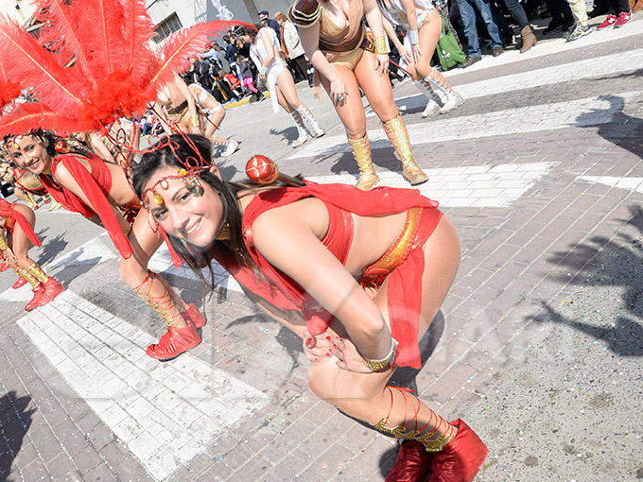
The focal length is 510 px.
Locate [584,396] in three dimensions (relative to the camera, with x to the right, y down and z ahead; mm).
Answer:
(1153, 685, 2314)

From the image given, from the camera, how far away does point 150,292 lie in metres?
3.83

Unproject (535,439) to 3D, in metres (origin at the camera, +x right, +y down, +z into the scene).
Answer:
(0.90, 0.84, 2.20)

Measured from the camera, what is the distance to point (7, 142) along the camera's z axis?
3816 millimetres

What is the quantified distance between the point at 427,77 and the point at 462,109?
64 centimetres

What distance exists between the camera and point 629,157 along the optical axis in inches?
160

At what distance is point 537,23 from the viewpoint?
36.0 feet

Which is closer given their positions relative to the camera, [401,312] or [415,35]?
[401,312]

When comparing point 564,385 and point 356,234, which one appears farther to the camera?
point 564,385

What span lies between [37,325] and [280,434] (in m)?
4.17

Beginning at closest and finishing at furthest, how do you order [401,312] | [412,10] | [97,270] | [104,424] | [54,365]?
[401,312], [104,424], [54,365], [412,10], [97,270]

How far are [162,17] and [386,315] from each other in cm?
2347

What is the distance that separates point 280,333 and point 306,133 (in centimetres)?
567

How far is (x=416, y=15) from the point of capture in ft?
19.3

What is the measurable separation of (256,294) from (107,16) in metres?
1.61

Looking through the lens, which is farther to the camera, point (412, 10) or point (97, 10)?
point (412, 10)

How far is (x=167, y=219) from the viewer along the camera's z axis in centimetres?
203

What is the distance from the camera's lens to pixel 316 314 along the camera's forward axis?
6.95 ft

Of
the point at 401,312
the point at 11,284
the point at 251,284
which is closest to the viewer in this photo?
the point at 401,312

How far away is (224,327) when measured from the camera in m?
4.07

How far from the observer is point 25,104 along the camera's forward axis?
2814mm

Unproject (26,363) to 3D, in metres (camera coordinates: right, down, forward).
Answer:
(-2.89, 1.20, 4.78)

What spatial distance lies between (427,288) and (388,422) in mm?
563
